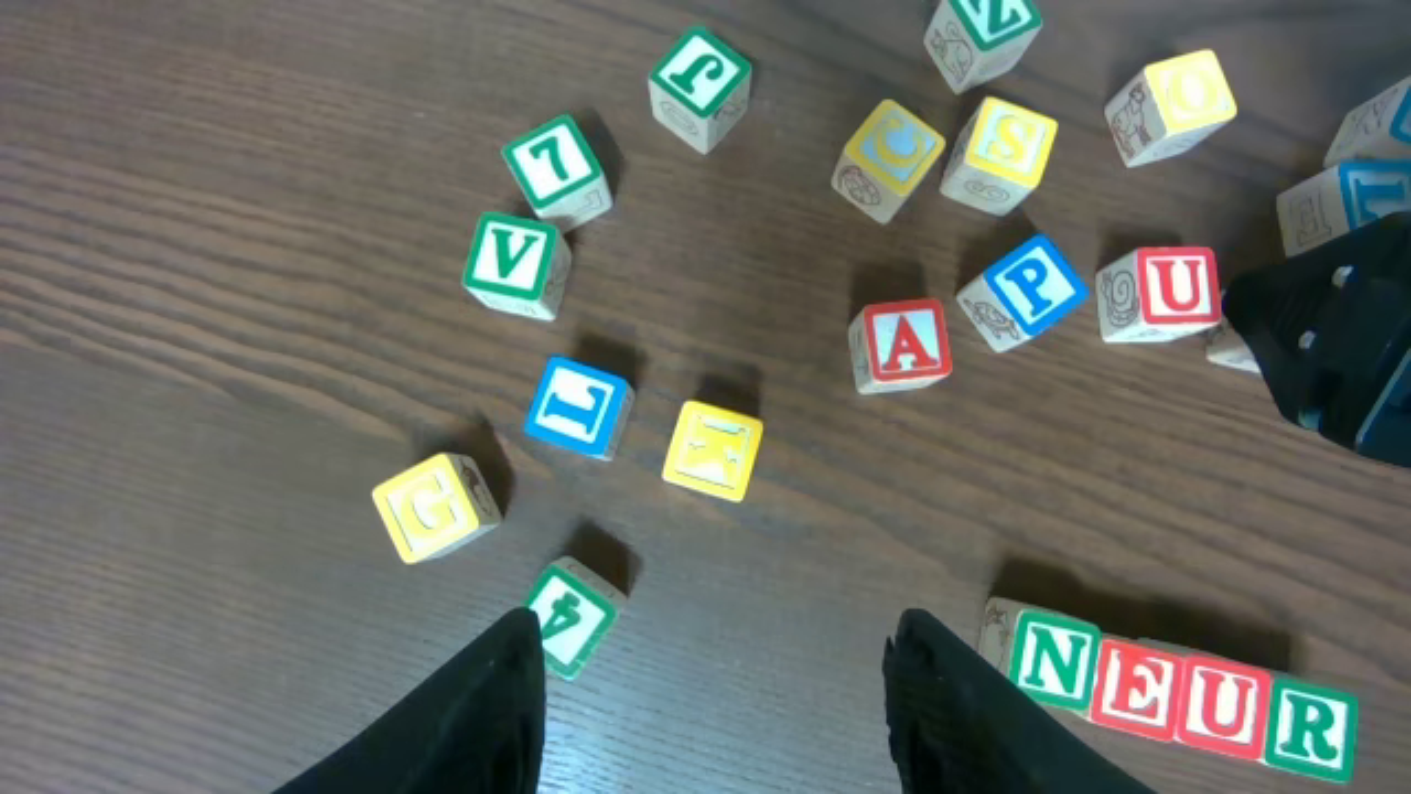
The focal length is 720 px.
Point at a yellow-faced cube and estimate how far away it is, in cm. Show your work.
Pixel: (433, 499)
Opposite edges: (416, 466), (456, 546)
Apparent span = √((456 - 416)² + (546 - 466)²) = 89 px
Actual span ≈ 3.2 cm
Depth = focal length · actual span / apparent span = 720 · 3.2 / 89 = 25.9 cm
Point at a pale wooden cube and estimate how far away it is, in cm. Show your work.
Pixel: (1002, 151)
Opposite edges: (956, 144), (1044, 173)
Apparent span = √((1044 - 956)² + (173 - 144)²) = 93 px
Actual span ≈ 3.5 cm
Depth = focal length · actual span / apparent span = 720 · 3.5 / 93 = 27.1 cm
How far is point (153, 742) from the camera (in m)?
0.27
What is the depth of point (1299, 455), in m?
0.29
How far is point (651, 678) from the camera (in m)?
0.28
